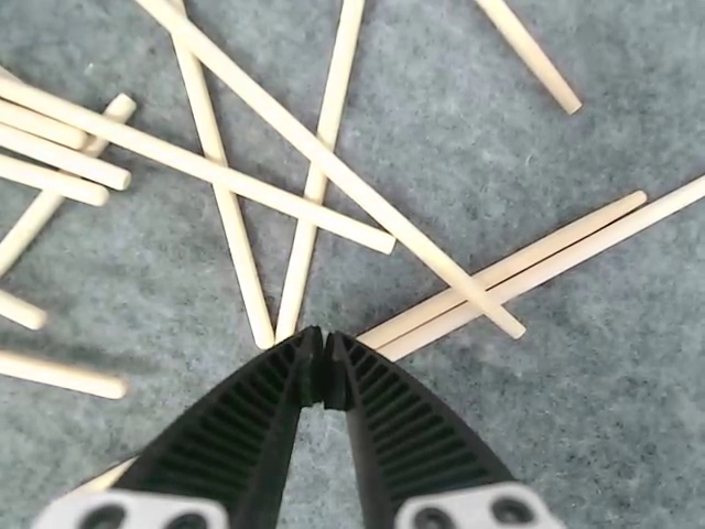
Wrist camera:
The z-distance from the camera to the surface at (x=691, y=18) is 6.2 in.
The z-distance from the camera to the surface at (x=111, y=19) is 5.6 in.
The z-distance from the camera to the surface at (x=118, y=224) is 5.7 in.
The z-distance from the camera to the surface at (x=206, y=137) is 5.6 in.
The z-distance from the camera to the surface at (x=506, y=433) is 6.1 in.
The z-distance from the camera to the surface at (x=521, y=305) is 6.1 in.
